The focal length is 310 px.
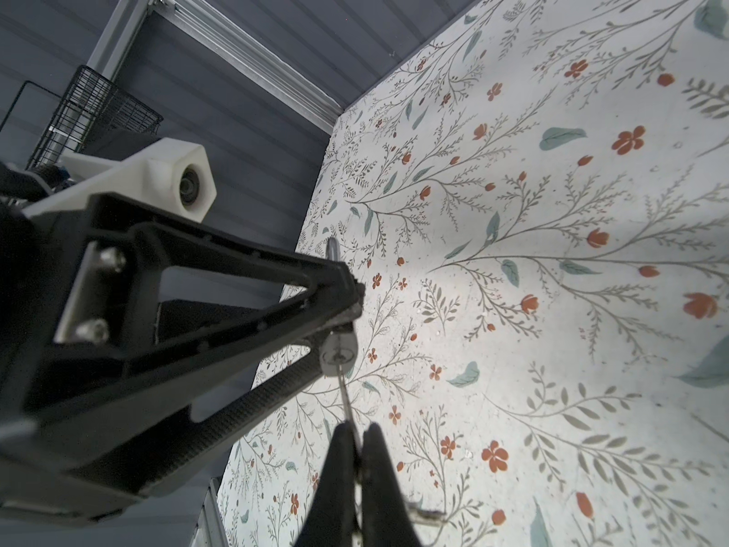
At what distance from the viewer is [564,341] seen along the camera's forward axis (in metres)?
0.184

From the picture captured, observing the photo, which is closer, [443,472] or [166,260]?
[166,260]

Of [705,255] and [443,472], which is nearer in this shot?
[705,255]

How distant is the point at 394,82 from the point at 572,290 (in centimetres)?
41.7

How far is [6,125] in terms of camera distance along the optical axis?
1.351 feet

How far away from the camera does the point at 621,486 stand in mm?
147

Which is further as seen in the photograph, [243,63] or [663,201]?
[243,63]

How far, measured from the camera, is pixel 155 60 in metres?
0.510

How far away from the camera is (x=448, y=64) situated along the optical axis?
37.1 centimetres

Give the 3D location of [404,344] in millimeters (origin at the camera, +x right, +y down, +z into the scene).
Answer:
(37, 61, 286)

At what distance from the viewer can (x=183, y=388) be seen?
0.236ft

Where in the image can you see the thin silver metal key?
(346,402)

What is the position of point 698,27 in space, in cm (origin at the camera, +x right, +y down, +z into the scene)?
(19.4, -13.4, 17.8)

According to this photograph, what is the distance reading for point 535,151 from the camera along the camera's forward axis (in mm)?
239

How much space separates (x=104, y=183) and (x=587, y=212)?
25.6 centimetres

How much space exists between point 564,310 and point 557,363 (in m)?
0.031

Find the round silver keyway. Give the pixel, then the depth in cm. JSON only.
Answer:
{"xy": [338, 352], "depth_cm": 10.6}

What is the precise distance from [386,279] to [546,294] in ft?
0.546

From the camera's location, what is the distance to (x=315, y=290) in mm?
96
